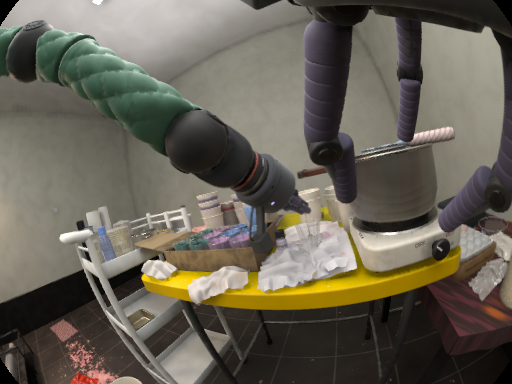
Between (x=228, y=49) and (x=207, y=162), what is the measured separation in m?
2.245

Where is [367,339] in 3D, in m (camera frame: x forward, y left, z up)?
(0.627, -0.596, -0.788)

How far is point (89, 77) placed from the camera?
4.62 inches

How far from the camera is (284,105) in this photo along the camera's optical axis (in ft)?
5.251

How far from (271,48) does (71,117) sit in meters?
2.852

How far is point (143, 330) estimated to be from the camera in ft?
1.192

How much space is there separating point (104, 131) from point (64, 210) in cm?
138.3

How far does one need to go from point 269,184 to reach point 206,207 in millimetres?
403

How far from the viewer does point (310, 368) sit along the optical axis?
1.913 ft

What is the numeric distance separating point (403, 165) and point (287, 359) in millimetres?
1057

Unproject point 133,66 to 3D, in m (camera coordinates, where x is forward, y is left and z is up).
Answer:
(0.145, 0.143, 0.146)

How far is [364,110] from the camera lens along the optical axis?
135.5 centimetres

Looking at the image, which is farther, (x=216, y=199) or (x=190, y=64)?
(x=190, y=64)

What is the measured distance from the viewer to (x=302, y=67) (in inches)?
58.22

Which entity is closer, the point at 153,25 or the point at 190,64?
the point at 153,25

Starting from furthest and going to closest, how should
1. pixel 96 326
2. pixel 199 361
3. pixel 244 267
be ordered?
pixel 96 326 > pixel 199 361 > pixel 244 267

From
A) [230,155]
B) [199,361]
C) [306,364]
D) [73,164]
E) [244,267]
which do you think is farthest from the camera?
[73,164]

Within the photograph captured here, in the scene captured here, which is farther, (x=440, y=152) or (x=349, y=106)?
(x=349, y=106)

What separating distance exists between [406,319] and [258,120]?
70.56 inches

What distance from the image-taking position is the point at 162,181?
2.240 meters

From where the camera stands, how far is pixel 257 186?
244 mm

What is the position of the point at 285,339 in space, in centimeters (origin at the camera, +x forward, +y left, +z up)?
(84.6, -17.7, -88.5)

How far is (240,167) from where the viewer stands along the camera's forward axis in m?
0.215
